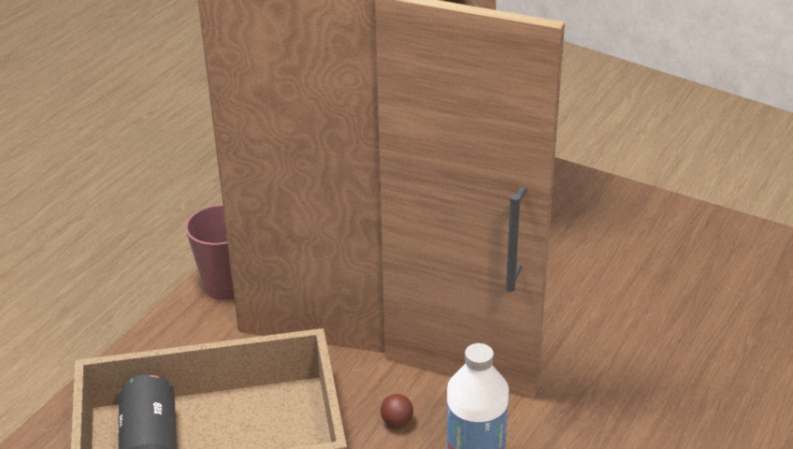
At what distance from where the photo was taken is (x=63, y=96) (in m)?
3.89

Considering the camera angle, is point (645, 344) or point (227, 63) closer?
point (227, 63)

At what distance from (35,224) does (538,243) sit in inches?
89.81

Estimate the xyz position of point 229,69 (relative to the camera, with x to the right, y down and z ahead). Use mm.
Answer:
(-187, -174, 1385)

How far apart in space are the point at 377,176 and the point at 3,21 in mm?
3249

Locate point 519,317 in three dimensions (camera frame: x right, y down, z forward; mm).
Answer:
(145, 109, 1452)

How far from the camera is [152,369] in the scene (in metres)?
1.50

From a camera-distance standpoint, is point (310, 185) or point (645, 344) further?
point (645, 344)

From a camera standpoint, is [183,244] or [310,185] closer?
[310,185]

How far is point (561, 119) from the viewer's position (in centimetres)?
374.2

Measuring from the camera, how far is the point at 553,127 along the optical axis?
128.4cm

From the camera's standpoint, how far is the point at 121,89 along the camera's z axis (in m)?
3.93

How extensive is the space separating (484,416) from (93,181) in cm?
239.3

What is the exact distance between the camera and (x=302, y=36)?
4.392 feet

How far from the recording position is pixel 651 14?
3.88 meters

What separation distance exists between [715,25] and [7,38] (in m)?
2.34

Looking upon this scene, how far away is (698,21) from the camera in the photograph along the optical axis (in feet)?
12.44
